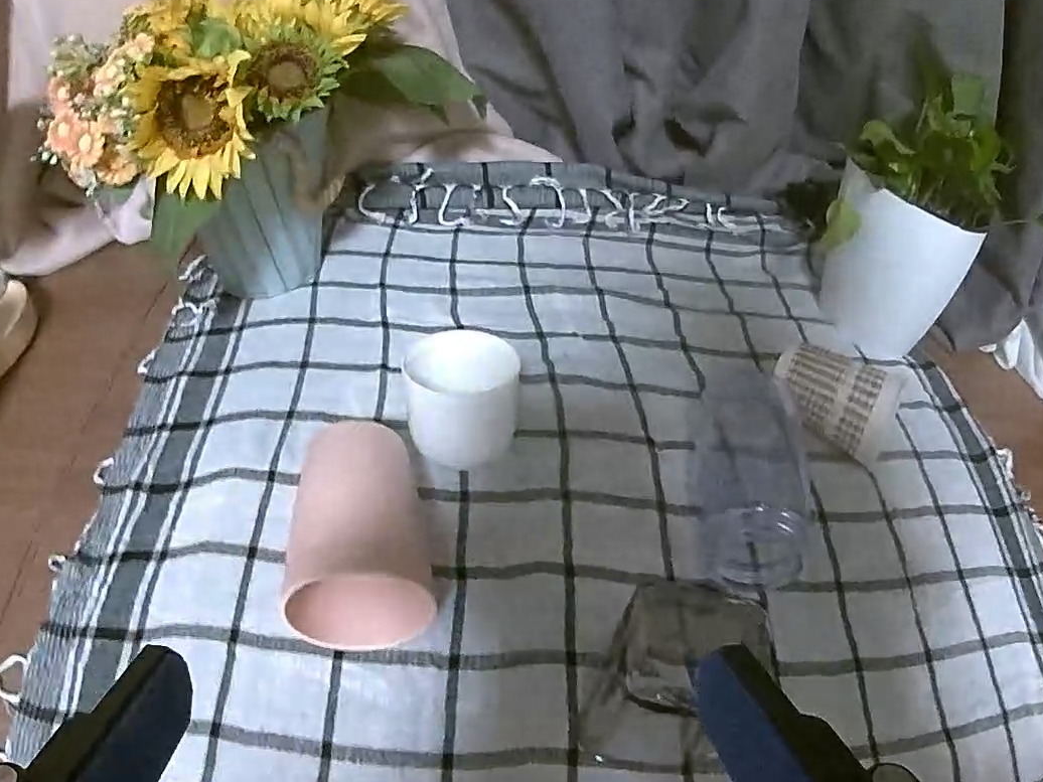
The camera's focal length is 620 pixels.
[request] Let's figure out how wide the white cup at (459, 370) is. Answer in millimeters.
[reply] 62 mm
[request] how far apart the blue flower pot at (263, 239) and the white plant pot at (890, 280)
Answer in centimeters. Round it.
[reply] 52 cm
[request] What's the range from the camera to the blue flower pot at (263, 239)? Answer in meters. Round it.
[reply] 0.46 m
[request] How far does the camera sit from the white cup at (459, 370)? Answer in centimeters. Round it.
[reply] 38 cm
